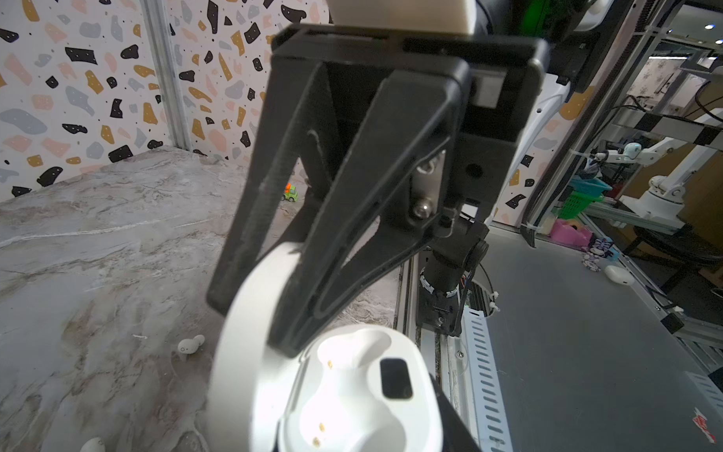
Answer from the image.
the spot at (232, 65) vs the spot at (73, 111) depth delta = 0.13 meters
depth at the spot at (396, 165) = 0.07 meters
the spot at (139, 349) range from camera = 0.30 meters
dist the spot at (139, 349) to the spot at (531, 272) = 0.70 meters
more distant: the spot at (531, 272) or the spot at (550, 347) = the spot at (531, 272)
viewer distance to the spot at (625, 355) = 0.44 meters
